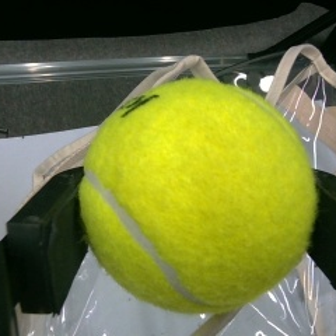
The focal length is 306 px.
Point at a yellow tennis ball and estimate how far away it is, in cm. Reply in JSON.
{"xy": [199, 193], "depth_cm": 6.6}
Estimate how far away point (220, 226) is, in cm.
6.6
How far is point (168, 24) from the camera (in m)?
1.240
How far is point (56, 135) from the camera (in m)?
0.331
